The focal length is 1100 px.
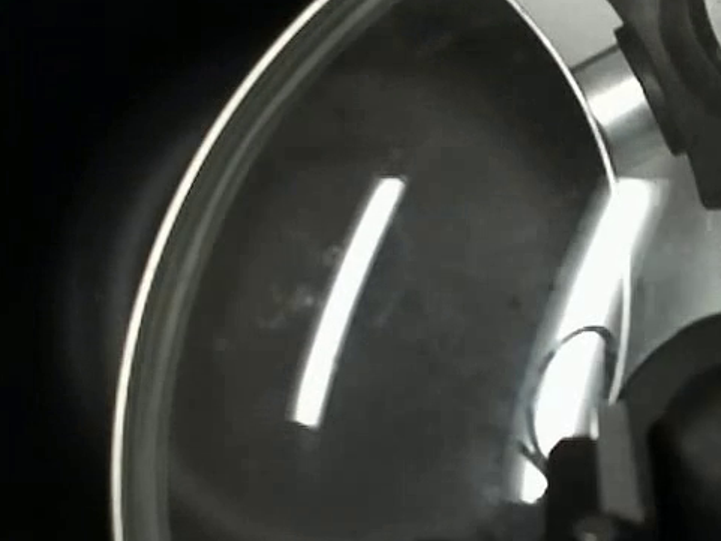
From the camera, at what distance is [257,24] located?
42.2cm

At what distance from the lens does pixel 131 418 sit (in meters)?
0.229

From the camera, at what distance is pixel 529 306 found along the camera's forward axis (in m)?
0.217

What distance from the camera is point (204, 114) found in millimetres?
460

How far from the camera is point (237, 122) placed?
231 mm

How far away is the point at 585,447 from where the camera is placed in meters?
0.151

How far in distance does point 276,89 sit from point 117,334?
10.40 inches

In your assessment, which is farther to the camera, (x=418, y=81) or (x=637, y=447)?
(x=418, y=81)

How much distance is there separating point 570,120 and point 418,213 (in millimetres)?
36

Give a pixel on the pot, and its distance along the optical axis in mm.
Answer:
[15,231], 445 mm

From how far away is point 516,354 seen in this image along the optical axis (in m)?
0.217

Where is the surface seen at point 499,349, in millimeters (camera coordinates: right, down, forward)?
(28, 16, 218)

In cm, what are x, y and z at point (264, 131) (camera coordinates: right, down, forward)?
(-1.8, -2.8, 23.3)

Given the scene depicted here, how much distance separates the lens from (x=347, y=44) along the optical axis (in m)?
0.230

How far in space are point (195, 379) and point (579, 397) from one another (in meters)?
0.078

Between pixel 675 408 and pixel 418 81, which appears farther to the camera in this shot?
pixel 418 81
